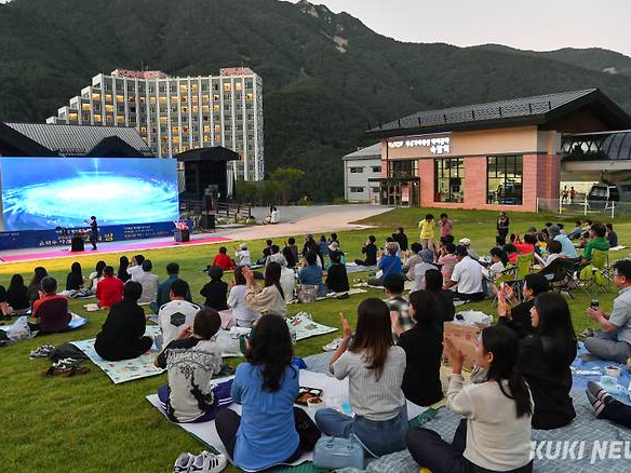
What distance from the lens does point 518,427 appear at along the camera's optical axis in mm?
3645

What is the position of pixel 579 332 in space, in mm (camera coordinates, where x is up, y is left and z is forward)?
(-1468, -4055, 8437)

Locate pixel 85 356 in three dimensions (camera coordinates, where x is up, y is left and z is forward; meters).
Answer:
(-1.76, 3.35, 8.02)

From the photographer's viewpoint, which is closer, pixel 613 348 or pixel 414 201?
pixel 613 348

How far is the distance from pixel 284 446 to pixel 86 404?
2.97 meters

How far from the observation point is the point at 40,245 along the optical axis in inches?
1043

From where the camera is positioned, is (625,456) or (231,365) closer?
(625,456)

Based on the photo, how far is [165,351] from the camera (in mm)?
6043

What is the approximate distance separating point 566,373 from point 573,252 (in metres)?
7.90

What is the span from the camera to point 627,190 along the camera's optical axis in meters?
37.9

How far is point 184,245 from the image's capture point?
25766mm

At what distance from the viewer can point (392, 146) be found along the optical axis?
44500 mm

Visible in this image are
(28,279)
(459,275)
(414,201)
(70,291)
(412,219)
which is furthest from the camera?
(414,201)

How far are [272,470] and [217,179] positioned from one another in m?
42.0

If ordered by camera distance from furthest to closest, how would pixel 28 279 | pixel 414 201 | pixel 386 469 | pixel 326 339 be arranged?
pixel 414 201 > pixel 28 279 > pixel 326 339 > pixel 386 469

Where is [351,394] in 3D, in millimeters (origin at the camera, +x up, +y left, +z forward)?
(-1303, -298, 4523)

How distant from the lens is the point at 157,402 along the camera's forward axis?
6176 mm

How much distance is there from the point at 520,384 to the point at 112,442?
3.87 metres

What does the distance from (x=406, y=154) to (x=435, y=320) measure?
129 feet

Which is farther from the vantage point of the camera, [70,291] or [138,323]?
[70,291]

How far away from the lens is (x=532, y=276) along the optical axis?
6.45 m

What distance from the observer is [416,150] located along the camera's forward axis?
42.6m

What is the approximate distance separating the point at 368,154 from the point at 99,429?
191ft
